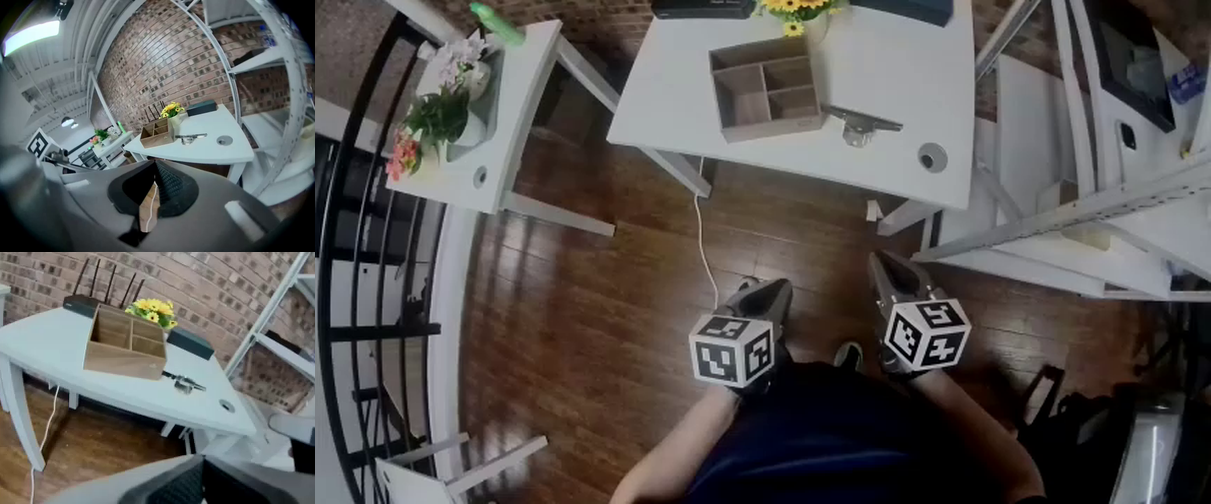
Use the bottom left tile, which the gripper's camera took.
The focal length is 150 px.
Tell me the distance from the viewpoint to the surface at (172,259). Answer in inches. ~26.0 in
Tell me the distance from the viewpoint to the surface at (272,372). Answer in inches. ~36.1 in
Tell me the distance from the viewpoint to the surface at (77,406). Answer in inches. ~44.5 in
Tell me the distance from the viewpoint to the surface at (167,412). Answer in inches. ~14.3 in
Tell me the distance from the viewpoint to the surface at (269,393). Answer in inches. ~40.0 in
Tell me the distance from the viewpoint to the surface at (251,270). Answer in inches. ~24.4 in
